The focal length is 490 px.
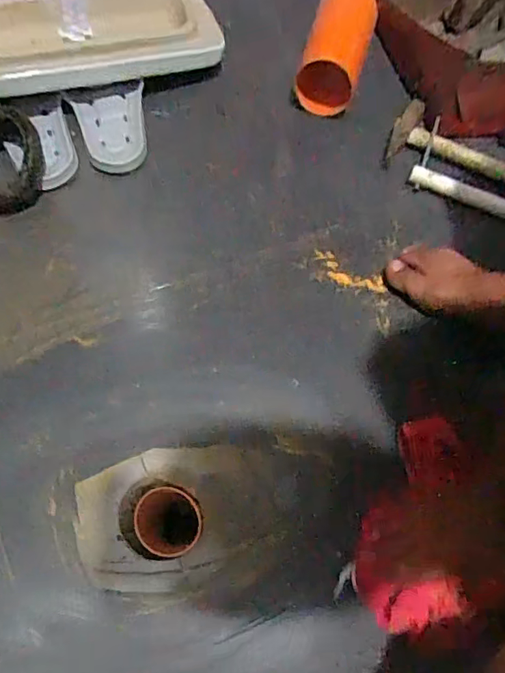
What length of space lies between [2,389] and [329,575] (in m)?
0.457

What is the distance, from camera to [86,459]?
22.14 inches

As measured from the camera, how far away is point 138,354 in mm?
637

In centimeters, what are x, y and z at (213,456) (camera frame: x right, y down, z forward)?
(-4.9, 15.9, 58.7)

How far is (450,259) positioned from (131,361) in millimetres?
423

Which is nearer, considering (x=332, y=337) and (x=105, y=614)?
(x=105, y=614)

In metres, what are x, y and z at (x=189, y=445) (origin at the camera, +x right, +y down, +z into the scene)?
(-0.079, 0.144, 0.587)

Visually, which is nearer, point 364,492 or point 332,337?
point 364,492

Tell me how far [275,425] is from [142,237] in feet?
1.014

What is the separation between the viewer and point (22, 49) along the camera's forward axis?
0.766m

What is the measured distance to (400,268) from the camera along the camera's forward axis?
27.14 inches

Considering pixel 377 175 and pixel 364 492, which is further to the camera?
pixel 377 175

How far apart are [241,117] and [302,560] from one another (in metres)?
0.605

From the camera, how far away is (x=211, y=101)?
30.90 inches

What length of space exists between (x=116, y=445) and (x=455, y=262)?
47.8 cm

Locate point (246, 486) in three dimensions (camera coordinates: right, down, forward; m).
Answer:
(-0.006, 0.194, 0.577)

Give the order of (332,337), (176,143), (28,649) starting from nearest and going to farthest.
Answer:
(28,649)
(332,337)
(176,143)

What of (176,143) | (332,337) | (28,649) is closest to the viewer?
(28,649)

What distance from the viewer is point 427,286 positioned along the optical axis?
26.14 inches

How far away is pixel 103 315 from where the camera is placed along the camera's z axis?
65.6 centimetres

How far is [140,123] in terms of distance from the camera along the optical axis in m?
0.747

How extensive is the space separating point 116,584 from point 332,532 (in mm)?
263

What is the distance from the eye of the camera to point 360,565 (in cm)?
52.6
